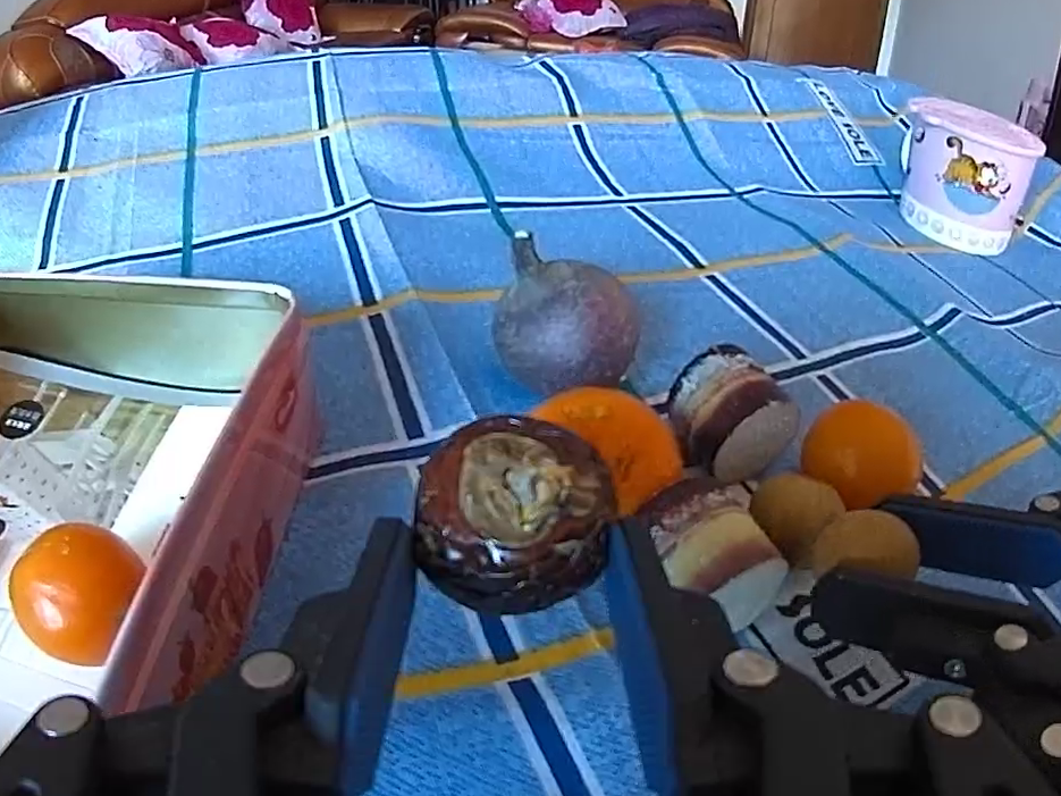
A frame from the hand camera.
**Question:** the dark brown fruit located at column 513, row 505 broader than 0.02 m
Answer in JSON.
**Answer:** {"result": true}

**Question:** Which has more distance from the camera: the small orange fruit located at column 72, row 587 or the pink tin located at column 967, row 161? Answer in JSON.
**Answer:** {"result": "pink tin"}

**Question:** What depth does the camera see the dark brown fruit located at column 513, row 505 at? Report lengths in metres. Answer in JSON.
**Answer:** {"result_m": 0.112}

